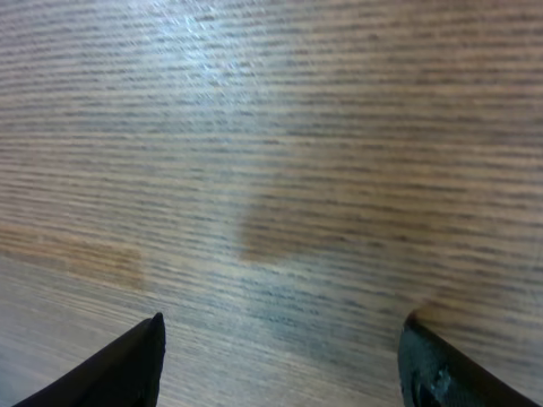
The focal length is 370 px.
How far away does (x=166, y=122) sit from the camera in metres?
0.101

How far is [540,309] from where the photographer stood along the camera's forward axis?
0.079m

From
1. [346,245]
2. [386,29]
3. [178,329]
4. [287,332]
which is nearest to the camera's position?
[386,29]

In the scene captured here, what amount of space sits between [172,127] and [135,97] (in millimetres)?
14

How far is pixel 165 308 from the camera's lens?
0.133 meters

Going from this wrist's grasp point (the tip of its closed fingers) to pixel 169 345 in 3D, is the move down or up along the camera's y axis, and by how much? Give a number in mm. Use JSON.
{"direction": "down", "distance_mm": 20}

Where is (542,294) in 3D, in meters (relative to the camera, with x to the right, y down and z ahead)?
(0.059, 0.020, 0.078)

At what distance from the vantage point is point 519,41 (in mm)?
63

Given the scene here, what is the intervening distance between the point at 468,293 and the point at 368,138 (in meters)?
0.044

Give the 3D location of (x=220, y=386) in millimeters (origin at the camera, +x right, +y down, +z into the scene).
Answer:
(-19, 69, 138)

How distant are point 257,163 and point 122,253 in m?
0.067

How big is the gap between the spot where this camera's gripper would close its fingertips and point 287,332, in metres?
0.019

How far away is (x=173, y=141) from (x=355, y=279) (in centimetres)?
6.2

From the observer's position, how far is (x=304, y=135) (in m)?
0.086

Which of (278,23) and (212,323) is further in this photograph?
(212,323)

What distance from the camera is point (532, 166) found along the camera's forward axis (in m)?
0.069

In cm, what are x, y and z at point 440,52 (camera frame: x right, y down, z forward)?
(3.2, -2.9, 6.8)

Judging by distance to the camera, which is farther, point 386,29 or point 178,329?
point 178,329

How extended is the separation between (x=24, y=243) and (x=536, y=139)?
0.584 feet

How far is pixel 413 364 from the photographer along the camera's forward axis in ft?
0.275

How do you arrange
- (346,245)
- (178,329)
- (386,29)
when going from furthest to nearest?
(178,329) > (346,245) > (386,29)

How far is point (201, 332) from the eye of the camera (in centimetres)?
13.0

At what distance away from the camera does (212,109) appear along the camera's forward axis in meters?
0.093

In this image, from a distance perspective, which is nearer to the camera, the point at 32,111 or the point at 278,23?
the point at 278,23

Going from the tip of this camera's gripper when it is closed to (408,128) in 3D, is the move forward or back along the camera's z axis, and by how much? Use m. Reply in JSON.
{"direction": "back", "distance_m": 0.018}

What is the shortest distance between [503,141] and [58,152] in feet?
0.421

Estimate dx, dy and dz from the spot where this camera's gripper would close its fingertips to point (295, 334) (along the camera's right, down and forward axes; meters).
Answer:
(0.005, 0.005, 0.017)
